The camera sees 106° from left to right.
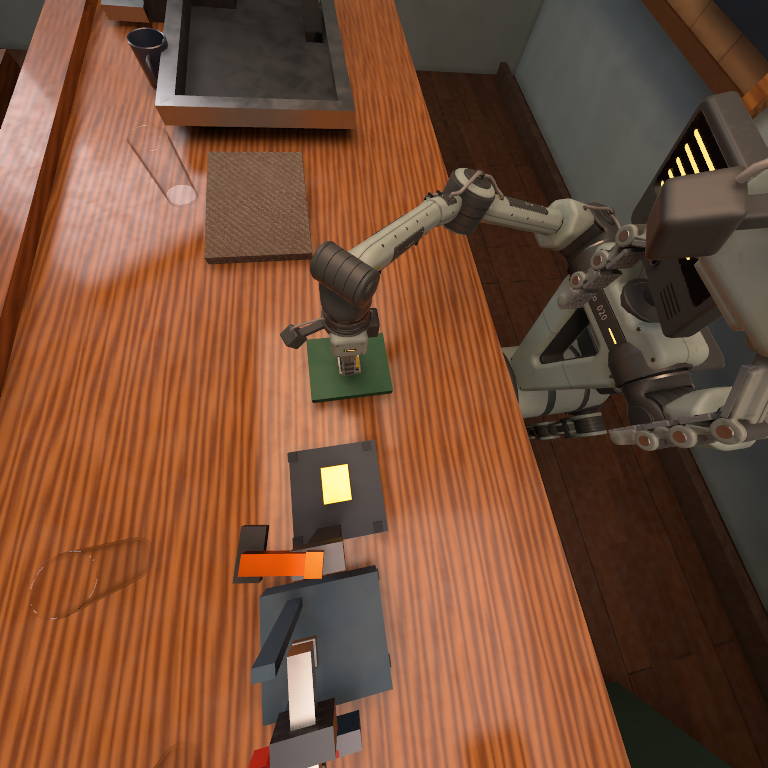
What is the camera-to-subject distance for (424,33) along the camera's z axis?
93.76 inches

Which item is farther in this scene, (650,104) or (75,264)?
(650,104)

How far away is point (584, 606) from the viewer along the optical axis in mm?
1371

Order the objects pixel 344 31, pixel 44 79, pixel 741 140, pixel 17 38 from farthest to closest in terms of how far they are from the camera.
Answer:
pixel 17 38 → pixel 344 31 → pixel 44 79 → pixel 741 140

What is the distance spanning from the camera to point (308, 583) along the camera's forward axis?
1.510ft

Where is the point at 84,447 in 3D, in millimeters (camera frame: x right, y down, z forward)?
(-523, 111, 506)

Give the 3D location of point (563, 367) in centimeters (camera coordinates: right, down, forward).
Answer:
(44.7, -4.1, 72.1)

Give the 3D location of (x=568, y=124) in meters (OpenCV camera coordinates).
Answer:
(1.423, -2.002, 2.235)

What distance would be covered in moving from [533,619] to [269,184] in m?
1.072

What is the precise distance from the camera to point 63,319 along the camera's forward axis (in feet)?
1.882

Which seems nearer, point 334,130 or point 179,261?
point 179,261

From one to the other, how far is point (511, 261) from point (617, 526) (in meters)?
1.696

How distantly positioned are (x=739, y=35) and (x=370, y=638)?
7.909ft

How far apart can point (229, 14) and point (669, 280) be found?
1405 mm

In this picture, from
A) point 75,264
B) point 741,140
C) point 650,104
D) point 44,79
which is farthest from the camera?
point 650,104

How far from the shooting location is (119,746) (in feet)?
1.299

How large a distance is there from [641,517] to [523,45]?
12.552 feet

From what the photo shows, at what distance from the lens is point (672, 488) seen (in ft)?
5.259

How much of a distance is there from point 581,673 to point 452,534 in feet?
0.966

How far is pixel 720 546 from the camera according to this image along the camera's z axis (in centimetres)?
142.1

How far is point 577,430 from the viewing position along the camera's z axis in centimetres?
104.7

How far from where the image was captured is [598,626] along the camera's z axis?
4.433 ft

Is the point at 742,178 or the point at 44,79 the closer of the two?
the point at 742,178
